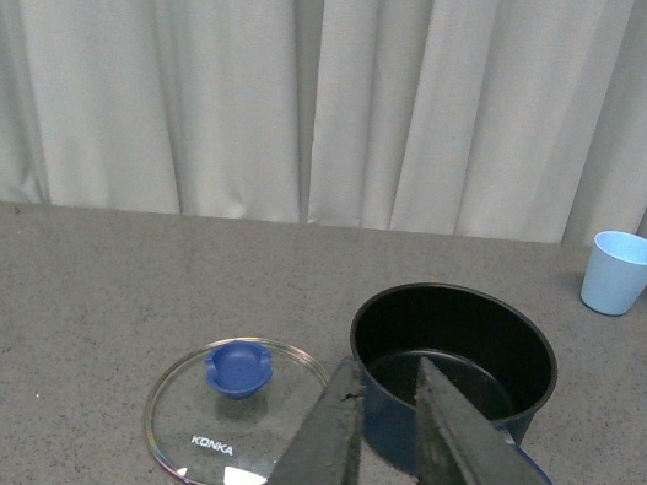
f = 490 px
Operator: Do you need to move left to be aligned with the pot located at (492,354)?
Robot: No.
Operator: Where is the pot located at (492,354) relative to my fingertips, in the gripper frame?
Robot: 5.6 inches right; 9.0 inches down; 11.7 inches forward.
